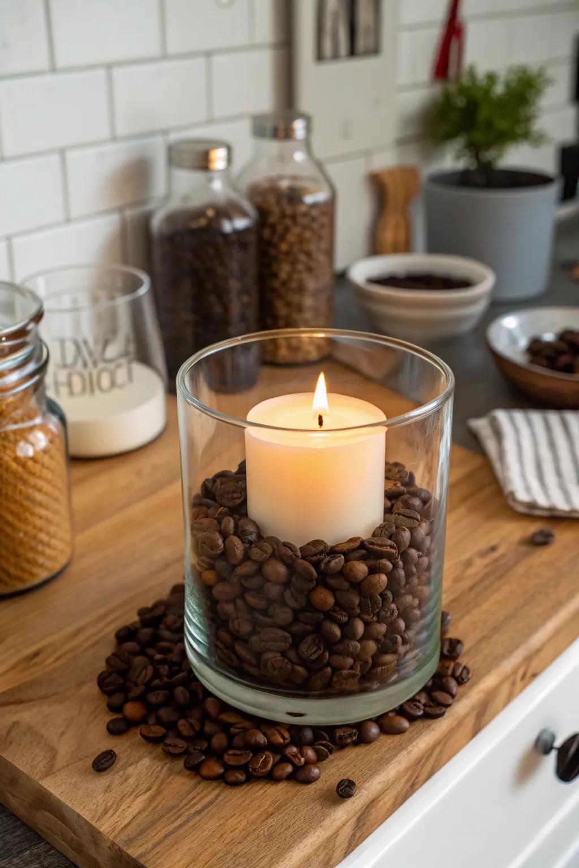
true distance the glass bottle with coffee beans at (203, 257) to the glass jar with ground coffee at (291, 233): 0.103 m
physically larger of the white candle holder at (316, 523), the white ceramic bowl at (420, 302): the white candle holder
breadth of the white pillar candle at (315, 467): 0.074 m
